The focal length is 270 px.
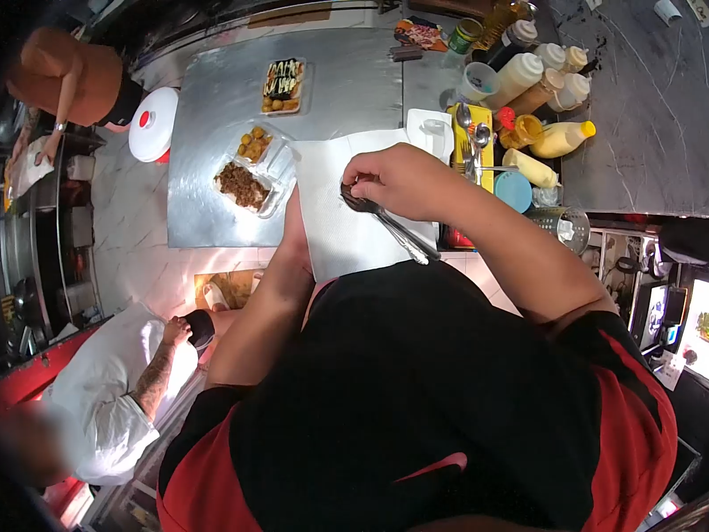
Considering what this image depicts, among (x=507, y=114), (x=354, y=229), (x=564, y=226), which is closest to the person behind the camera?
(x=354, y=229)

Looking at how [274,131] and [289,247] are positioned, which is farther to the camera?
[274,131]

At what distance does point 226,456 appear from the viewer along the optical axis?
0.154 metres

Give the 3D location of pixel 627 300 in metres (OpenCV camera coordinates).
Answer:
(1.670, 0.205, 1.032)

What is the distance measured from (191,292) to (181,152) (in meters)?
1.035

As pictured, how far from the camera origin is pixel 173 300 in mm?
1349

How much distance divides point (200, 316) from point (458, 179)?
1038 millimetres

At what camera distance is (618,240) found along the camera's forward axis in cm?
100.6

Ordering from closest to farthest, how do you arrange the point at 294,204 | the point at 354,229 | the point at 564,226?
the point at 294,204 → the point at 354,229 → the point at 564,226

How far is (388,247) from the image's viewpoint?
15.19 inches

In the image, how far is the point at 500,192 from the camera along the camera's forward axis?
530 mm

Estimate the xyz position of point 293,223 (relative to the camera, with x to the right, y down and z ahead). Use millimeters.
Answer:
(-84, -57, 362)

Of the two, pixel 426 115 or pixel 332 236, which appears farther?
pixel 426 115

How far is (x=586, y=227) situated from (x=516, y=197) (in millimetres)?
203

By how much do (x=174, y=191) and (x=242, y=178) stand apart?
0.235 meters

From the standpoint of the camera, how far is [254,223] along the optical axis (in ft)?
2.156

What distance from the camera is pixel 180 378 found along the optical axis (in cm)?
66.6

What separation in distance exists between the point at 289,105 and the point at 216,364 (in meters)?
0.566

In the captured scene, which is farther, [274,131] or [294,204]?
[274,131]

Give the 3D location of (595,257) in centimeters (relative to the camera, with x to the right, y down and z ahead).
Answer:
(153.1, -7.0, 123.7)

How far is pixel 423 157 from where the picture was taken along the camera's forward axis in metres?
0.290

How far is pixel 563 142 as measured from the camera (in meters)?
0.455

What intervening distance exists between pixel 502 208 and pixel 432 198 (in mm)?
84
